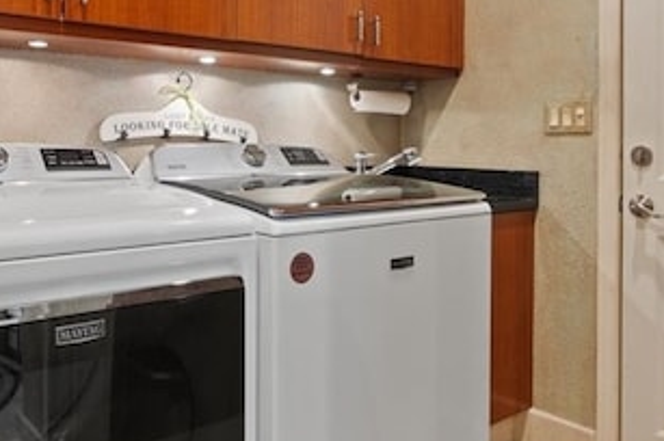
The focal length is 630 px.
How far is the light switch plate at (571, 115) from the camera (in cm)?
214.8
